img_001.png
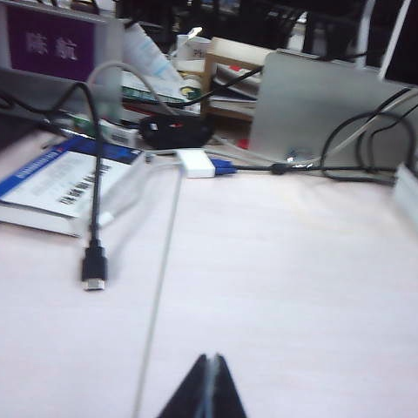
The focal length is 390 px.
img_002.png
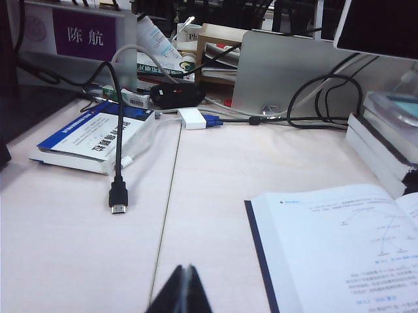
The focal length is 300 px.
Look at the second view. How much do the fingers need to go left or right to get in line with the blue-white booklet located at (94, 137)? 6.4 inches to the left, more or less.
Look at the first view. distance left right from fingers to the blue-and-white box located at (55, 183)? It comes to 7.8 inches to the left.
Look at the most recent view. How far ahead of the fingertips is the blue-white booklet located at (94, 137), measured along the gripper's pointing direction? Looks like 12.5 inches.
